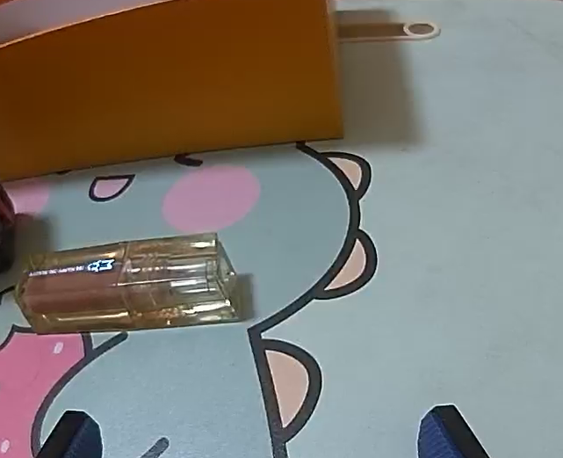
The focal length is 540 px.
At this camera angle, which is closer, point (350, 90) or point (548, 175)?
point (548, 175)

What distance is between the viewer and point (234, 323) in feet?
0.503

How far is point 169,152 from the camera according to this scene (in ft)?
0.701

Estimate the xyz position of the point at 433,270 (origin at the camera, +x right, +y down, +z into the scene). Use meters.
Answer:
(0.045, 0.012, 0.155)

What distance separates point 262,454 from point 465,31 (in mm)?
222

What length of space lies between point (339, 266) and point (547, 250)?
6.5cm

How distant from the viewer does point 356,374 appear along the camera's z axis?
136 millimetres

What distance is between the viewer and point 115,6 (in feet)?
0.941

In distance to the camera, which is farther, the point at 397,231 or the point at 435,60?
the point at 435,60

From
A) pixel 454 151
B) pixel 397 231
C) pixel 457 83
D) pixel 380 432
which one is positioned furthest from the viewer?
pixel 457 83

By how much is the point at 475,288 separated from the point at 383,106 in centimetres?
9.6

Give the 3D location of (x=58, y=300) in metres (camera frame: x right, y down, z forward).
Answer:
(-0.069, 0.021, 0.156)

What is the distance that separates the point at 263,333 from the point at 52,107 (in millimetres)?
124

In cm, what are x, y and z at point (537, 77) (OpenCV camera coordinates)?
(11.3, -6.9, 21.4)

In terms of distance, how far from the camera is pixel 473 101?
20.8 centimetres

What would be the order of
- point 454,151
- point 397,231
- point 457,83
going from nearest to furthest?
point 397,231
point 454,151
point 457,83

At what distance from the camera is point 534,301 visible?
14.0 cm

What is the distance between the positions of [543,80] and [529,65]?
0.014 meters

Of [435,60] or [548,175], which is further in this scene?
[435,60]

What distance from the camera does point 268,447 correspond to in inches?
4.94

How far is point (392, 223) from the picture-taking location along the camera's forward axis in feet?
0.556

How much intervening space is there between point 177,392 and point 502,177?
127 mm

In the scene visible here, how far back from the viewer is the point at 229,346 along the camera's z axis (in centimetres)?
14.8
